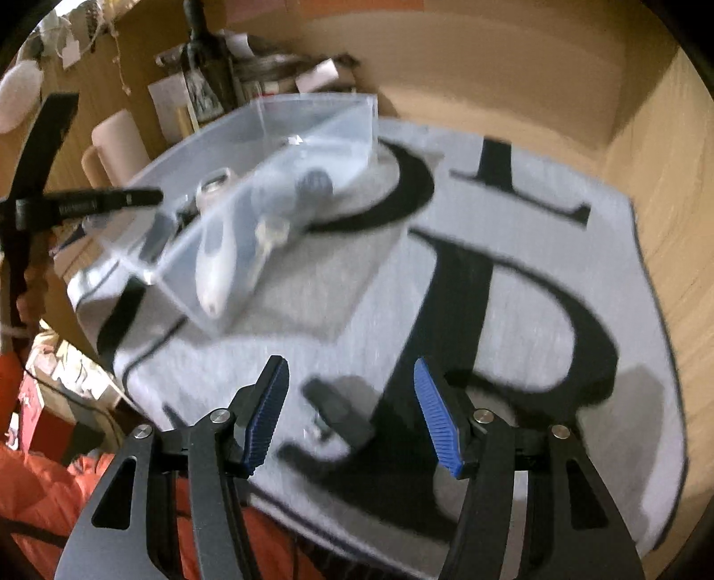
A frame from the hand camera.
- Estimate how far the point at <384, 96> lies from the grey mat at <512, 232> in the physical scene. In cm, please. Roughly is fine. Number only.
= 34
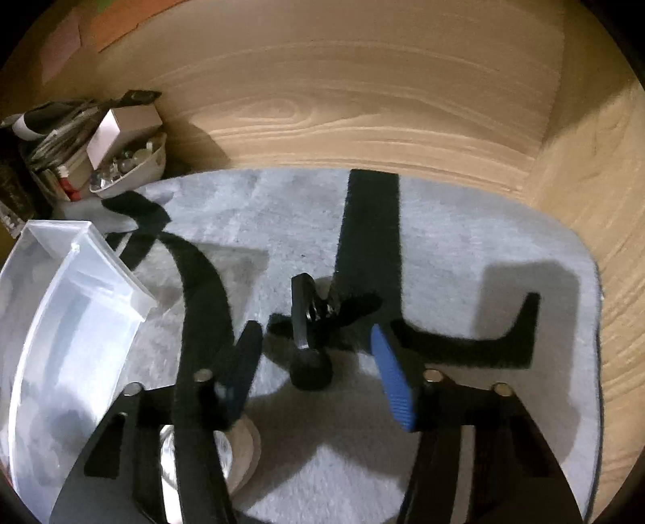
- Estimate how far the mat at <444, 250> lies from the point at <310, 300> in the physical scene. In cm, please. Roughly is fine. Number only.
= 10
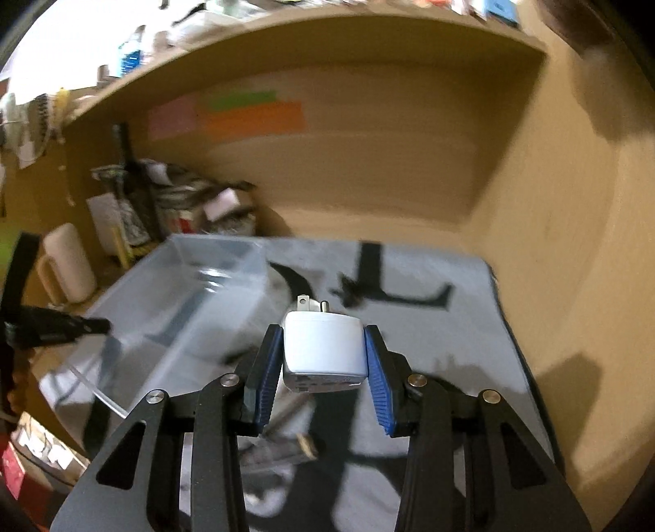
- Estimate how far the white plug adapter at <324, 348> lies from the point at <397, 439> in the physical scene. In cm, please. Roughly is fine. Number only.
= 14
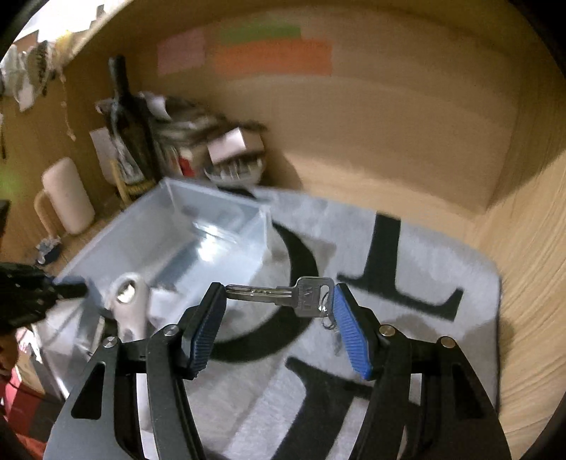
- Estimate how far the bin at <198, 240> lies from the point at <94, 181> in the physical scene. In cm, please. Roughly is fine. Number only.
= 35
